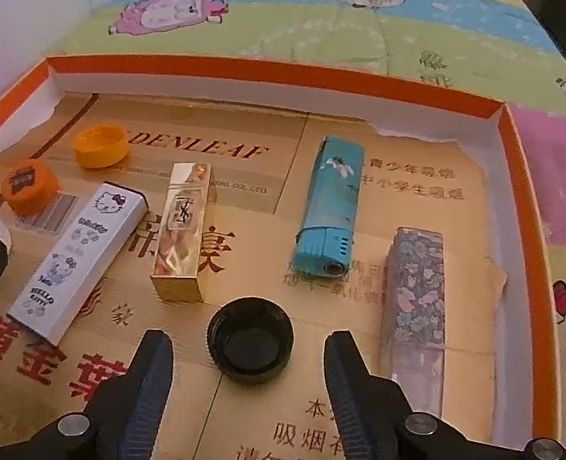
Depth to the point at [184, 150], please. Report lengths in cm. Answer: 22.7 cm.
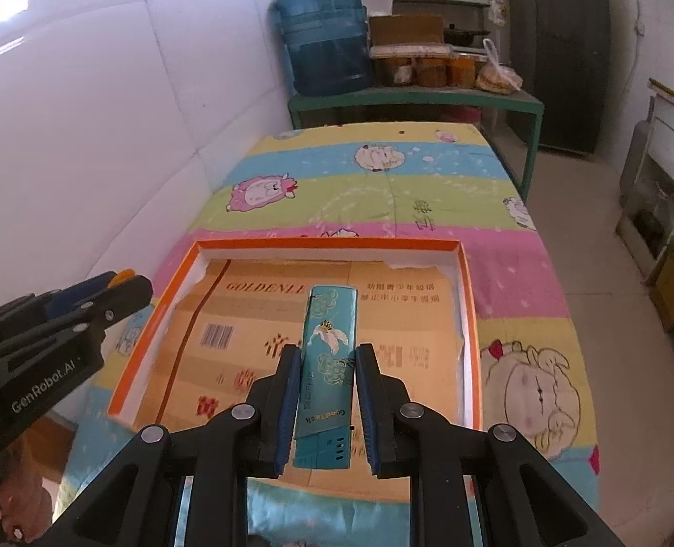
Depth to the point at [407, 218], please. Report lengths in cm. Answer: 36.4 cm.
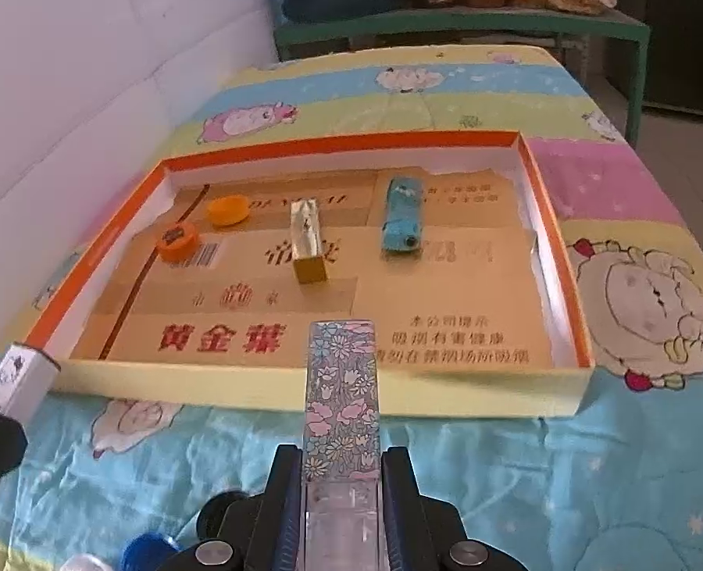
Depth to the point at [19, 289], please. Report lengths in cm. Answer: 33.0 cm.
